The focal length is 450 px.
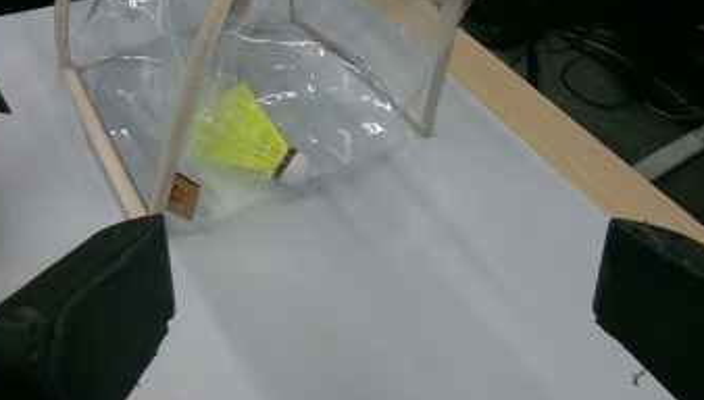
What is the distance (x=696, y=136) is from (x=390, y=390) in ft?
5.11

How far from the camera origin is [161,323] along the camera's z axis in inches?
3.30

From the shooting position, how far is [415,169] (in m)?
0.37

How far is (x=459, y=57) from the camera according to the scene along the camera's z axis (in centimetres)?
51.2

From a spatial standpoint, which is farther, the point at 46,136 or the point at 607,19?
the point at 607,19

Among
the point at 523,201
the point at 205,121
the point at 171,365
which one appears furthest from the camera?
the point at 523,201

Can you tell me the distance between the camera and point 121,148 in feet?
1.13

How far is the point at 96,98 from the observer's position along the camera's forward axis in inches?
14.53

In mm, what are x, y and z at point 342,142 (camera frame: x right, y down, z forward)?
(-8, -48, 381)

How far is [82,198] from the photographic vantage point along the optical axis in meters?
0.32

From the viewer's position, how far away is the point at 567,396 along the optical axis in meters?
0.28

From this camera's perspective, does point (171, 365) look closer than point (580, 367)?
Yes

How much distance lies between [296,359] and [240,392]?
0.04 metres

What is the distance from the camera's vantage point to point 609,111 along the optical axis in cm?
146.4

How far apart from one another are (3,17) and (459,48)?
0.46 meters

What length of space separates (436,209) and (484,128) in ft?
0.36

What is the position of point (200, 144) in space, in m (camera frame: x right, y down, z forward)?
(-0.108, -0.039, 0.322)
